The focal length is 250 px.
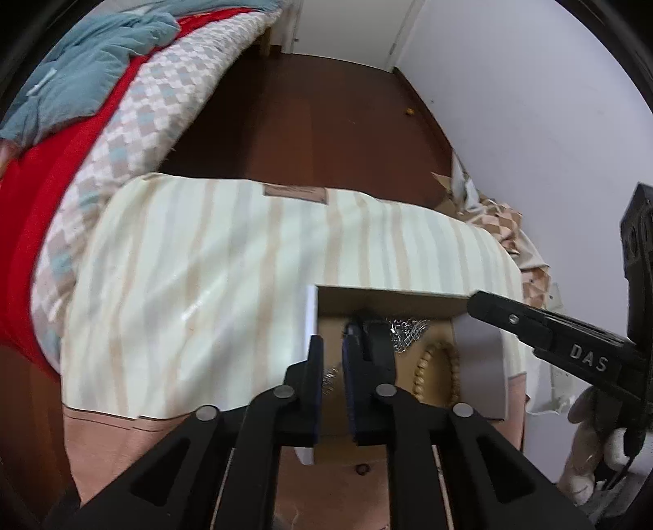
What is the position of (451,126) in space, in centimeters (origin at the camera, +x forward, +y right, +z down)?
(108.3, 68.0, -82.9)

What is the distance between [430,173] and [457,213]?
51.3 cm

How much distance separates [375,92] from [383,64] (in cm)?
62.2

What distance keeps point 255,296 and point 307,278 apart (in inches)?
2.06

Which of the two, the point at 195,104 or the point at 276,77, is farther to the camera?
the point at 276,77

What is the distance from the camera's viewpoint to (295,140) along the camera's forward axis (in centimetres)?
96.0

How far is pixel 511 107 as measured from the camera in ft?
2.13

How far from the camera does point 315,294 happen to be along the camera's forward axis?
0.16 m

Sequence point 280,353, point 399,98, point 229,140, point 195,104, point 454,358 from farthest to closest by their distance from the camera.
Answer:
point 399,98 > point 229,140 > point 195,104 > point 454,358 > point 280,353

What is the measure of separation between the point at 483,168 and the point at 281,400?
4.042 feet

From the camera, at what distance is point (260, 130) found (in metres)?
0.94

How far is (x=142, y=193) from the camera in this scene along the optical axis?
223mm

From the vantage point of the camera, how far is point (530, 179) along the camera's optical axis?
65.7cm

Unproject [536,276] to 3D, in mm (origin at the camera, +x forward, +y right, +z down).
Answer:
(578, 642, -1)

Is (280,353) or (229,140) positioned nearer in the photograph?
(280,353)

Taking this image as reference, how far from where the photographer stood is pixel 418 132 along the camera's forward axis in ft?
4.00

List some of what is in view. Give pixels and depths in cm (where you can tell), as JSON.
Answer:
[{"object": "open cardboard box", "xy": [312, 310], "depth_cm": 15.7}, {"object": "wooden bead bracelet", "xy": [435, 373]}, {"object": "thin silver chain", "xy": [329, 377]}]

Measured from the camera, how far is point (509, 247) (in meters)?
0.60
